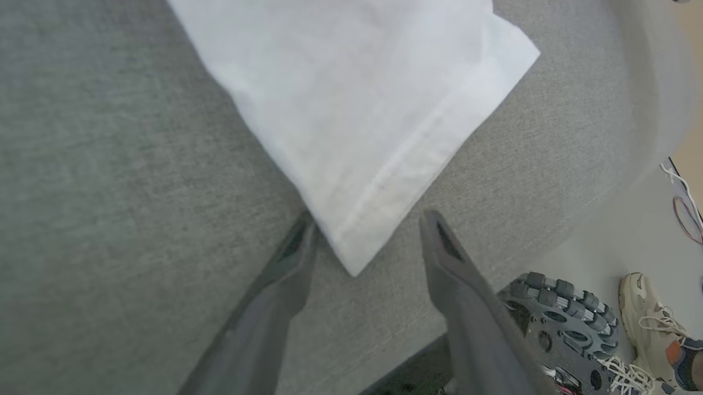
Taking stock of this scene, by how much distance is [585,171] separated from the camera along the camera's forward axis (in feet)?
0.573

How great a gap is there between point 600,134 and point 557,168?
5.3 centimetres

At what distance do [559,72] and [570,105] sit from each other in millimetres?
19

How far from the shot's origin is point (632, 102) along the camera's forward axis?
208 millimetres

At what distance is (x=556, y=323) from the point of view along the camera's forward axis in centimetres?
30.2

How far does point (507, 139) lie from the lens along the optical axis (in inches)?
5.70

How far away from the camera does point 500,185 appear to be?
0.142m

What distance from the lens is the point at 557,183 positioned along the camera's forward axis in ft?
0.532

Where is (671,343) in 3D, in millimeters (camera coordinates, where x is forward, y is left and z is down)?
(394, -423, 195)

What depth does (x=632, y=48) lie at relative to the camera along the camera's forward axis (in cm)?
21.5

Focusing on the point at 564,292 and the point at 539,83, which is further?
the point at 564,292

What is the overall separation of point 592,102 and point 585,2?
6.7 centimetres

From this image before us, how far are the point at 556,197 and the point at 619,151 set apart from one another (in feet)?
0.262

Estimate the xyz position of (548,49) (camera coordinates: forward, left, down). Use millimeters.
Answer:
(160, -104, -78)

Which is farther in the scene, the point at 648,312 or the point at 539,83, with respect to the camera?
the point at 648,312

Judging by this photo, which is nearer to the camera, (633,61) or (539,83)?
(539,83)

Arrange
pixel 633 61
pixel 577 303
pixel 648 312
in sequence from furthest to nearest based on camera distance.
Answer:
pixel 648 312 → pixel 577 303 → pixel 633 61

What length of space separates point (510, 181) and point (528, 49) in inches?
2.55

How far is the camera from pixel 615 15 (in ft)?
0.680

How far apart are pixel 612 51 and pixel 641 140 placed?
0.224ft

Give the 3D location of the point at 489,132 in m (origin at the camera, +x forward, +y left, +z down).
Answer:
(0.139, -0.061, -0.029)

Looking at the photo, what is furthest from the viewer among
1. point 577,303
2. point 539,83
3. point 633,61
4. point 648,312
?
point 648,312

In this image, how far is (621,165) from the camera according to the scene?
0.646 ft
